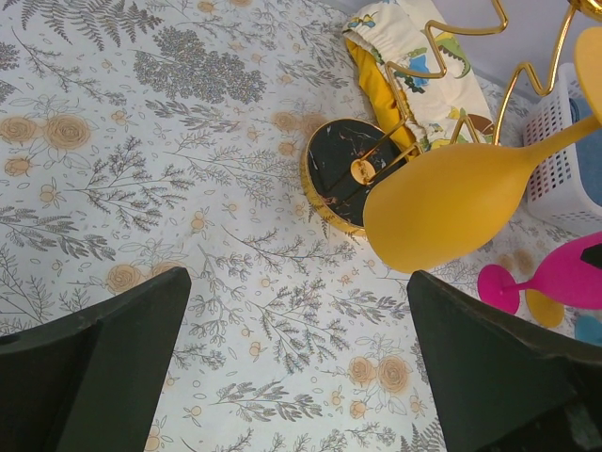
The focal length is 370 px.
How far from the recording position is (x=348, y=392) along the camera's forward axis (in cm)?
38.1

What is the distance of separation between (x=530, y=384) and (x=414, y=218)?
0.176 m

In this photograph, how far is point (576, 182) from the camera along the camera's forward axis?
18.42 inches

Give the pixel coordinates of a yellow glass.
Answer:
(442,201)

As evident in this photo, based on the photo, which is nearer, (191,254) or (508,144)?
(191,254)

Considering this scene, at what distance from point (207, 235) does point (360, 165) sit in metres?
0.206

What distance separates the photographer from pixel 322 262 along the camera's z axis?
41.7cm

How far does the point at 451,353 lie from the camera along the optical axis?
10.8cm

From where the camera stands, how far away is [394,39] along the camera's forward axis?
0.502m

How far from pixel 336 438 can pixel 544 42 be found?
689 mm

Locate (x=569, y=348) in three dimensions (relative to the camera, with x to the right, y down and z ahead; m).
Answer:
(0.054, 0.024, 0.073)

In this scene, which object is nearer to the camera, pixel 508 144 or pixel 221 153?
pixel 221 153

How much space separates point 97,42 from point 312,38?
28.1 centimetres

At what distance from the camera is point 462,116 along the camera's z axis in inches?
20.51

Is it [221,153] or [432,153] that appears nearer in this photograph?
[432,153]

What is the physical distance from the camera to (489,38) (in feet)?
2.011

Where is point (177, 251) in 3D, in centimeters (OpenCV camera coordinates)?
(-12.5, 2.1, 36.3)

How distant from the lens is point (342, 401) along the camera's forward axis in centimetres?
37.6
